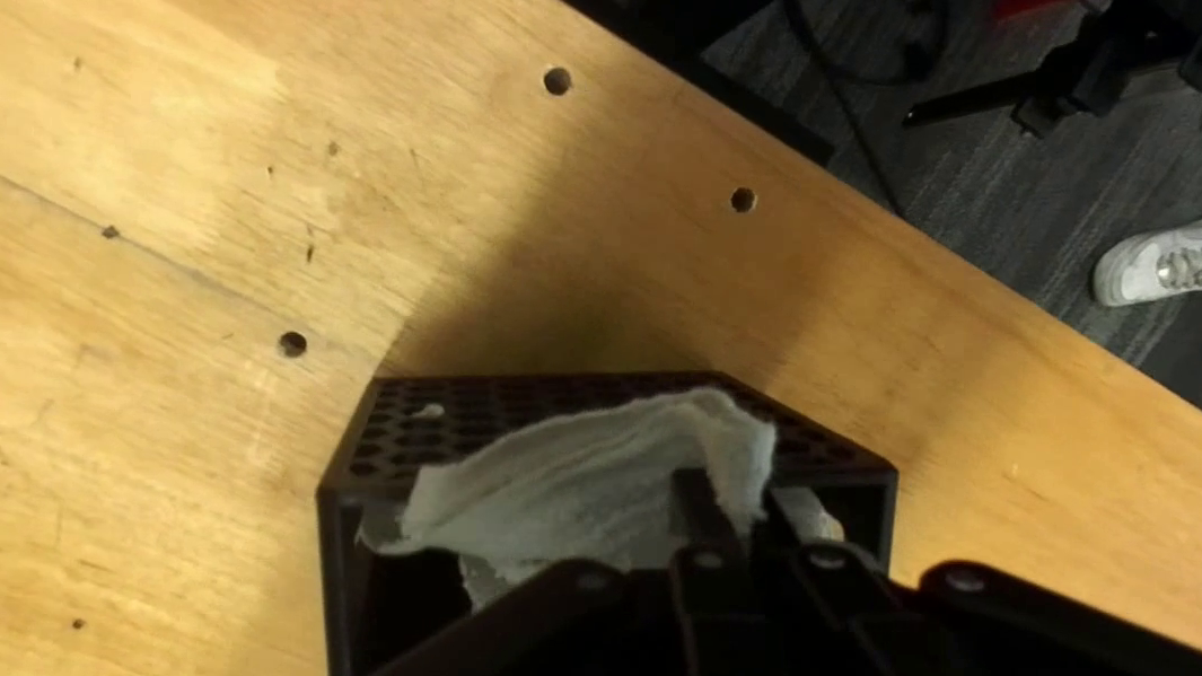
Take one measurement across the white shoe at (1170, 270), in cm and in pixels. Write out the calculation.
Real span ≈ 9.8 cm
Endpoints: (1168, 230), (1172, 295)
Span in the image = √((1172 − 1168)² + (295 − 230)²) = 65 px
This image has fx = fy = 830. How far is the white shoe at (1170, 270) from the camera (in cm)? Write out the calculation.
Depth = focal length × real span ÷ span in the image = 830 × 9.8 ÷ 65 = 125.1 cm
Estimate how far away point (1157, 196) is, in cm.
127.1
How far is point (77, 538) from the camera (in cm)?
30.2
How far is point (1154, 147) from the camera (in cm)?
125.3
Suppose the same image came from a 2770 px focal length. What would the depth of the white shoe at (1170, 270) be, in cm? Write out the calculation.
Depth = focal length × real span ÷ span in the image = 2770 × 9.8 ÷ 65 = 417.6 cm
